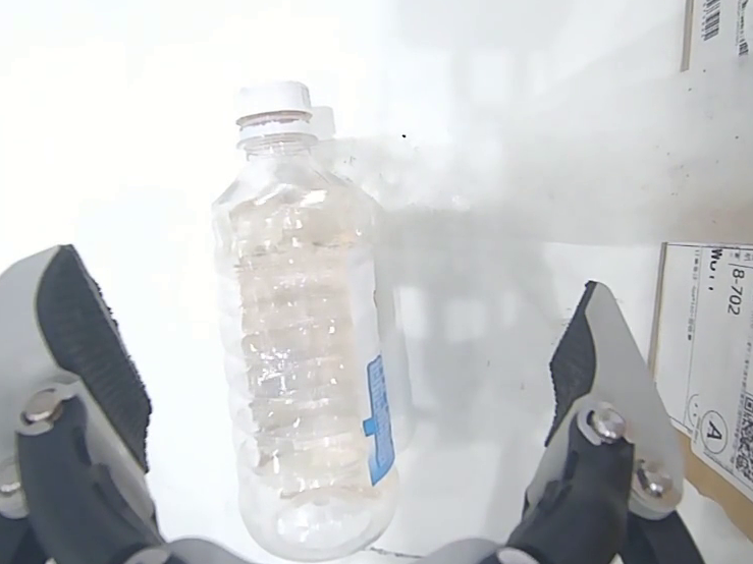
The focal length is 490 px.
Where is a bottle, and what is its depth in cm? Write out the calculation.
Location: (305, 331)
Edges: (282, 82), (334, 559)
Size in the image = √((334 - 282)² + (559 - 82)²) = 480 px
Actual size ≈ 18.0 cm
Depth = focal length · actual size / size in the image = 490 · 18.0 / 480 = 18.4 cm
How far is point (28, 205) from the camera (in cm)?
24.2
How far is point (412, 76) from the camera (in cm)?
21.4
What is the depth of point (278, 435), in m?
0.18
